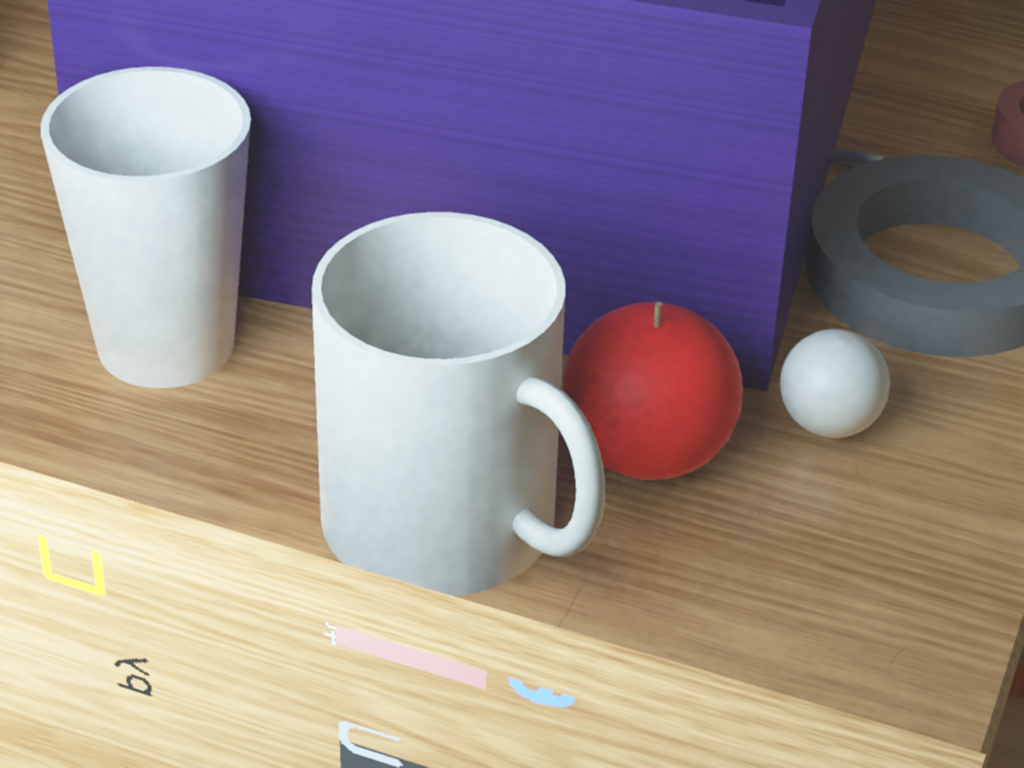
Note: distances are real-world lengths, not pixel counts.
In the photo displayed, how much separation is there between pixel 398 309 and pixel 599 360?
0.078 m

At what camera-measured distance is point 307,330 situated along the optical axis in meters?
0.967

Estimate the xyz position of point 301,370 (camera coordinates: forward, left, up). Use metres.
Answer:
(0.947, 0.086, 0.006)

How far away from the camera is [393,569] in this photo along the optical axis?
2.765 ft

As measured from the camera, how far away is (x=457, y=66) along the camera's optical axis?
2.903 feet

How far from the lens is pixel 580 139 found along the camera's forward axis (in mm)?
891

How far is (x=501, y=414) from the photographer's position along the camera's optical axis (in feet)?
2.626

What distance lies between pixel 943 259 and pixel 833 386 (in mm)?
150

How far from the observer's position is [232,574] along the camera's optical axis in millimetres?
573

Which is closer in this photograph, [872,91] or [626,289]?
[626,289]

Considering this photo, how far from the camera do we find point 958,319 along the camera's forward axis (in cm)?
95.2

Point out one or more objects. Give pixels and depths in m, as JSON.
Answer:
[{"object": "ball", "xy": [835, 383], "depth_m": 0.894}]

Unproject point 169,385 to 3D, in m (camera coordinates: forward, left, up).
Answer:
(0.936, 0.138, -0.001)

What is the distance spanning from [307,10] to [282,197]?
3.57 inches

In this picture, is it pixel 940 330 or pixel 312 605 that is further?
pixel 940 330

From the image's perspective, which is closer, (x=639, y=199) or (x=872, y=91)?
(x=639, y=199)

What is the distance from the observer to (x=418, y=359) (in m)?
0.780

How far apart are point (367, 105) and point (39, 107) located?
25.1 cm
